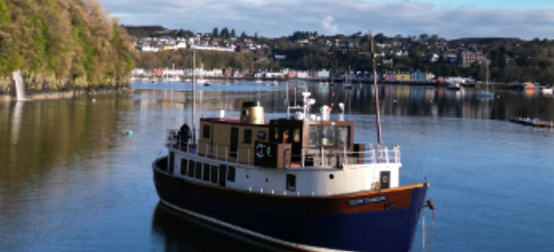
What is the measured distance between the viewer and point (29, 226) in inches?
1270

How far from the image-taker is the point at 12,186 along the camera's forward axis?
139ft

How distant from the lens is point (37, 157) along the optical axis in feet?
182

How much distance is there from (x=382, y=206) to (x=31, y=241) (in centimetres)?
1569

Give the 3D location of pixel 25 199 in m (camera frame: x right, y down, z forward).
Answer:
(-14.84, 4.35, 38.54)

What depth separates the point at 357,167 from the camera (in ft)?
94.1

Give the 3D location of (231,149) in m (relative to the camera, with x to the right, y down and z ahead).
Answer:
(-2.27, 1.17, 33.06)

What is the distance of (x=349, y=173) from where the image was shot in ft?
94.6

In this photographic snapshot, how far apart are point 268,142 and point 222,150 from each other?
3.40 meters

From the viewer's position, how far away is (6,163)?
51455mm

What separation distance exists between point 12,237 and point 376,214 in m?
16.5

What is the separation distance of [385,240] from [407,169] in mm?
30089

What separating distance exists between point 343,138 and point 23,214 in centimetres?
1734

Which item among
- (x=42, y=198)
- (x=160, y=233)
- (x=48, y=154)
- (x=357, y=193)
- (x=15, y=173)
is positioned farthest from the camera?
(x=48, y=154)

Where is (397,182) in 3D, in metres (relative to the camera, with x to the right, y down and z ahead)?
(5.30, 2.48, 30.24)

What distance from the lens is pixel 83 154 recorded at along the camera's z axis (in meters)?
58.9

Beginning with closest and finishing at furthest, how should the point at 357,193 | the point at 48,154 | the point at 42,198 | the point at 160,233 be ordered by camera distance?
1. the point at 357,193
2. the point at 160,233
3. the point at 42,198
4. the point at 48,154

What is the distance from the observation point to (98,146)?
6439cm

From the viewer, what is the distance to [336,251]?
29.0 m

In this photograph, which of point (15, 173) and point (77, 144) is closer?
point (15, 173)

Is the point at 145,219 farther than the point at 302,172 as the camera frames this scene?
Yes

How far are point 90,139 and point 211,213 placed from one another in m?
40.2

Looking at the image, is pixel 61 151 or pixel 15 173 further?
pixel 61 151
